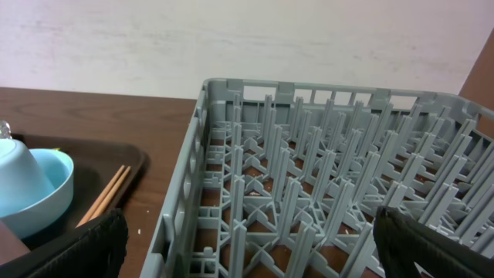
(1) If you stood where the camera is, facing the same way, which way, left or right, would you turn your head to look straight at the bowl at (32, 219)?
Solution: left
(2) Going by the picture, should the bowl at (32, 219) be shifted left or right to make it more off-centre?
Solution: left
